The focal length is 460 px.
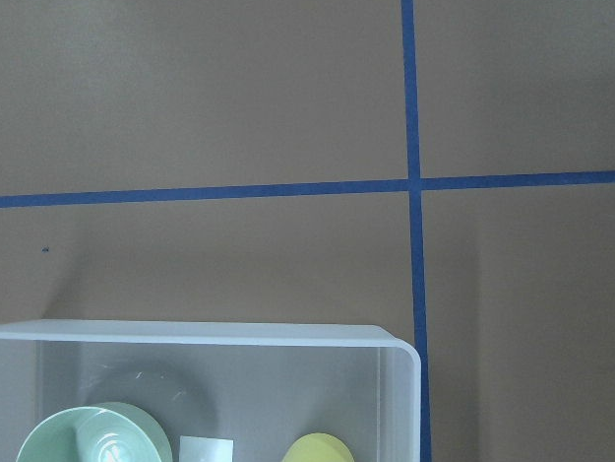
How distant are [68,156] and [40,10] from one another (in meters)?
0.133

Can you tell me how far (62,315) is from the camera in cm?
39.6

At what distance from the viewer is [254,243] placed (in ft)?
1.263

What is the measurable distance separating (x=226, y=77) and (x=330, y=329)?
22.7cm

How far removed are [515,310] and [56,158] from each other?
0.408 m

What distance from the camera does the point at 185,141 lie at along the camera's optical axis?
39.1 cm

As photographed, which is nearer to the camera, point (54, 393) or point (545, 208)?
point (545, 208)

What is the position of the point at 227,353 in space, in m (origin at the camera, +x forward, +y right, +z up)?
(0.383, -0.067, -0.102)

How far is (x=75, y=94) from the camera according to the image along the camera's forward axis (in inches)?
15.73

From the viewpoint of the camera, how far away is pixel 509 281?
370 mm

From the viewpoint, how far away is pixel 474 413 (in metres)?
0.369

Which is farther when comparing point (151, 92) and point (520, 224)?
point (151, 92)

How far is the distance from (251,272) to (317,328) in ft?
0.254

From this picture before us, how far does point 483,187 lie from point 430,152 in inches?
2.04

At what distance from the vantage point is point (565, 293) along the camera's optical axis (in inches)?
14.42

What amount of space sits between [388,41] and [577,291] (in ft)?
0.835

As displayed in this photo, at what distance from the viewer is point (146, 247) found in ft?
1.285

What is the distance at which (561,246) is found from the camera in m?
0.367

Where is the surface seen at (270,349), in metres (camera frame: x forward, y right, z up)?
(0.381, -0.031, -0.098)

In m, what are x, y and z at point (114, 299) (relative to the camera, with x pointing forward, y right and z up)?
(0.393, -0.165, -0.059)

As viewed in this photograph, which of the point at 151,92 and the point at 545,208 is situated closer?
the point at 545,208
